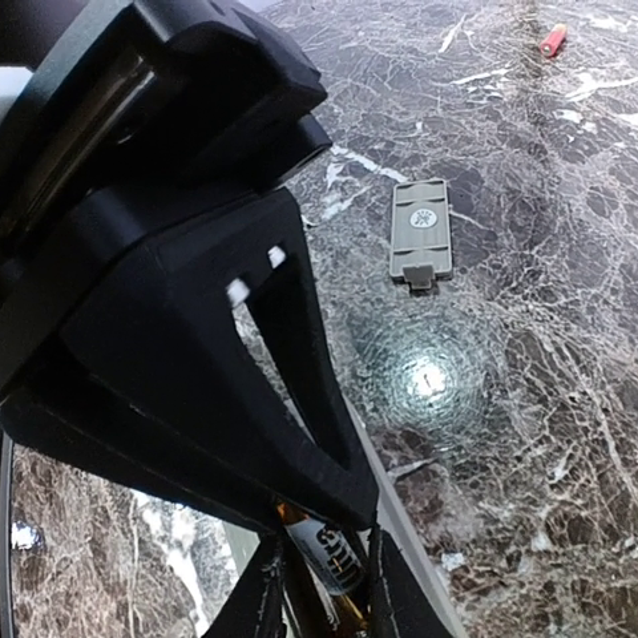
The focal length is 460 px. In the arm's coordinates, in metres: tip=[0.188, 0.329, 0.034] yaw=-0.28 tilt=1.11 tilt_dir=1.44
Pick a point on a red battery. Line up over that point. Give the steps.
Red battery: at (550, 45)
Where the gripper would land: (325, 551)
Error right in the image ≈ 0.149 m
Error up in the image ≈ 0.269 m
Image right, in the arm's axes = (cos(yaw), sin(yaw)) = (cos(-0.28), sin(-0.28)) = (0.961, -0.276)
Image up, in the arm's axes = (-sin(yaw), cos(yaw)) = (0.276, 0.961)
Move = error right * image right + error up * image up = 0.149 * (0.961, -0.276) + 0.269 * (0.276, 0.961) = (0.217, 0.217) m
Goal = tip + move = (0.188, 0.329) + (0.217, 0.217) = (0.405, 0.546) m
Distance to move = sqrt(0.217^2 + 0.217^2) = 0.307 m
Already lined up (within 0.02 m)? 0.307 >= 0.02, so no
